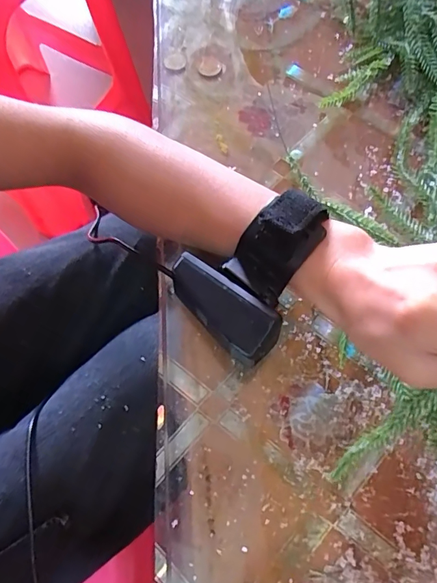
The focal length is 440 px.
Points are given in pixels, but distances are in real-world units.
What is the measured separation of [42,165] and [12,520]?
0.248 metres

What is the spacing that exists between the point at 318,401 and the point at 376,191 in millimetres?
155

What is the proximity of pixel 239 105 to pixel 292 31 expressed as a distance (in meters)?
0.097

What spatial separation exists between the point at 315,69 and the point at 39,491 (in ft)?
1.265

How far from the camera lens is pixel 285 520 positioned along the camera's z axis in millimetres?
235

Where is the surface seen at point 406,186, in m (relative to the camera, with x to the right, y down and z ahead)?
(0.132, -0.074, 0.311)

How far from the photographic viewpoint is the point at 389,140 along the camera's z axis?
1.087ft

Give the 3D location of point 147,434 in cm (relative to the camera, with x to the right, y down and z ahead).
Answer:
(-5.4, 10.8, 33.3)

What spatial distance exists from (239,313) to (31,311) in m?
0.222

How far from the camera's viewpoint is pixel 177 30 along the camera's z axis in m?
0.379

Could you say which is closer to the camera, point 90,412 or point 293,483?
point 293,483

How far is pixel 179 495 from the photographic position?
247mm

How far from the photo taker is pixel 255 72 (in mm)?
361

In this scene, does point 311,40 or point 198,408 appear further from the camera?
point 311,40

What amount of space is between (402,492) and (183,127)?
28.7 centimetres

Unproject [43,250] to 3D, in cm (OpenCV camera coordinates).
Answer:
(-15.6, -3.7, 39.4)

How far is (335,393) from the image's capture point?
0.261 metres

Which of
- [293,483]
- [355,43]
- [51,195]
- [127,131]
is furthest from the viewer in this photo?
[51,195]

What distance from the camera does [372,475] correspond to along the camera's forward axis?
0.245 meters

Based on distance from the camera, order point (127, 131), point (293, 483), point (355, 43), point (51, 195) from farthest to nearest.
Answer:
1. point (51, 195)
2. point (355, 43)
3. point (127, 131)
4. point (293, 483)

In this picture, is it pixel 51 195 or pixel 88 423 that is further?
pixel 51 195

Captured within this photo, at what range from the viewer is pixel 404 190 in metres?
0.312

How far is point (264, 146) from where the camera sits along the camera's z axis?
334 millimetres
